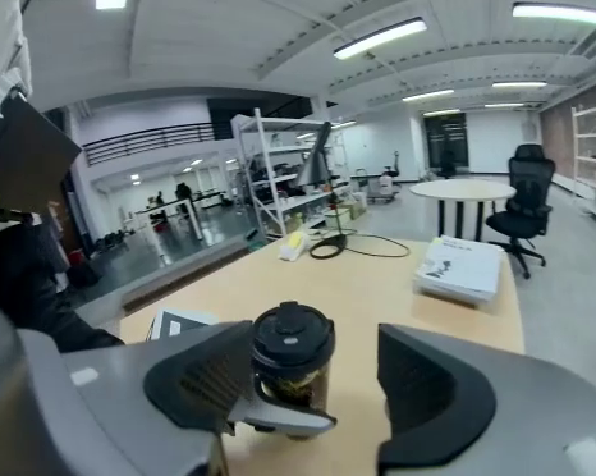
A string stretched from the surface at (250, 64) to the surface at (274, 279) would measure 3.22 m.
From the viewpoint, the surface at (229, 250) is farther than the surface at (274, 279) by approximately 2.03 m.
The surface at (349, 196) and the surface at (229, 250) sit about 2.37 m from each other.
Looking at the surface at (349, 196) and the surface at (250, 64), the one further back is the surface at (349, 196).
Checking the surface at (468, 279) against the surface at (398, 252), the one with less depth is the surface at (468, 279).
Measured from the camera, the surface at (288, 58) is 2.01 m away.
